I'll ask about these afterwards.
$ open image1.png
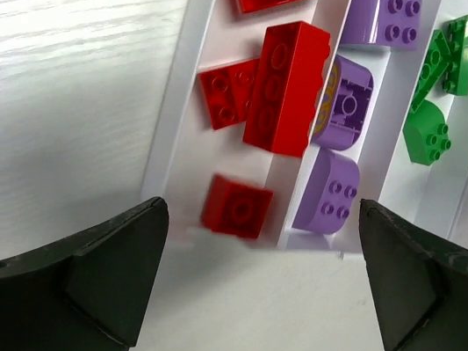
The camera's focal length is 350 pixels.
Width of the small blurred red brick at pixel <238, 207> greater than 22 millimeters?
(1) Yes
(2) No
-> (1) Yes
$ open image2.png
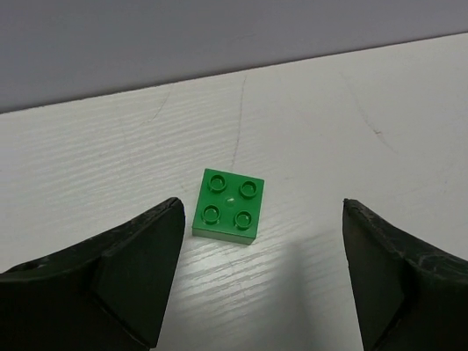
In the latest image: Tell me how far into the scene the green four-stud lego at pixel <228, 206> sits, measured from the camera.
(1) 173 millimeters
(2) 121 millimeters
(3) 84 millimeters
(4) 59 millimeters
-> (1) 173 millimeters
